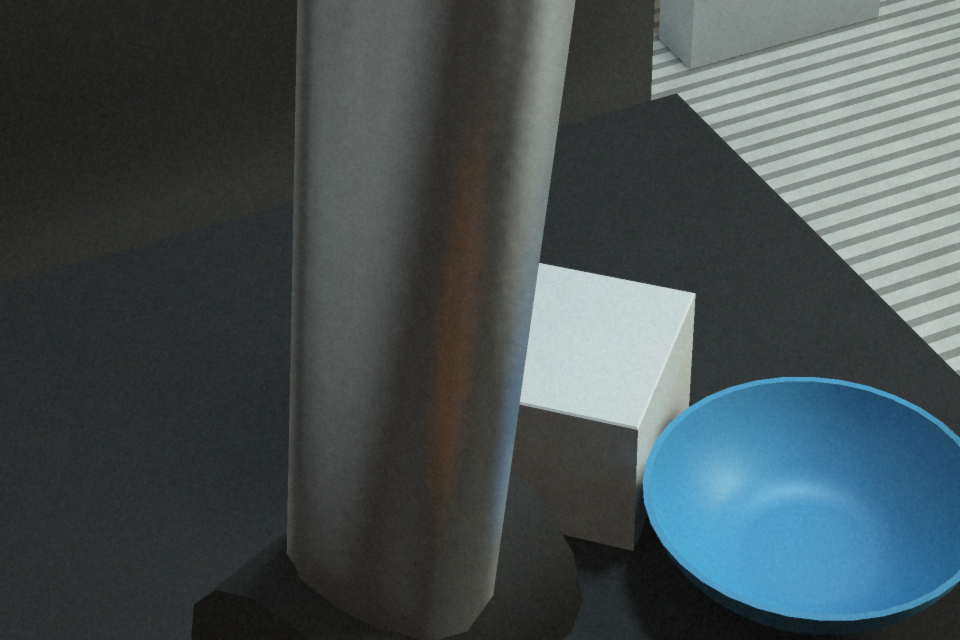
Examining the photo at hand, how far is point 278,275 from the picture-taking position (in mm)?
985

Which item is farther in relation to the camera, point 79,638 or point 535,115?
point 79,638

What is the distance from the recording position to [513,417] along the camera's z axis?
557 millimetres

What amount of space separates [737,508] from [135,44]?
386 millimetres

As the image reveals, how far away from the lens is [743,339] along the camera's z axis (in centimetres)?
93.9

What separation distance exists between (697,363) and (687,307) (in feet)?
0.276

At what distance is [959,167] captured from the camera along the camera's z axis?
7.167 ft

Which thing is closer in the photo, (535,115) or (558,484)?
(535,115)

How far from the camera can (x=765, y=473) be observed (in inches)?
33.69

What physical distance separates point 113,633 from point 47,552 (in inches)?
2.26

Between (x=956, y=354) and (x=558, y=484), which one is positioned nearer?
(x=558, y=484)

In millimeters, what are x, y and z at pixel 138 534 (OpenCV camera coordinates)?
(-146, 91, 849)

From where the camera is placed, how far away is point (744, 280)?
0.973 m

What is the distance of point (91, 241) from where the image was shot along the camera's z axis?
1053mm

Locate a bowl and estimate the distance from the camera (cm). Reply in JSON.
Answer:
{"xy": [809, 503], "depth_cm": 84.8}

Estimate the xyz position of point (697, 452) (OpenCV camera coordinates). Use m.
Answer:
(0.092, 0.056, 0.845)

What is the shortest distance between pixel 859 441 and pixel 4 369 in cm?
39.6

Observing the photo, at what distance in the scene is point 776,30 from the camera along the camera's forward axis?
2.366m
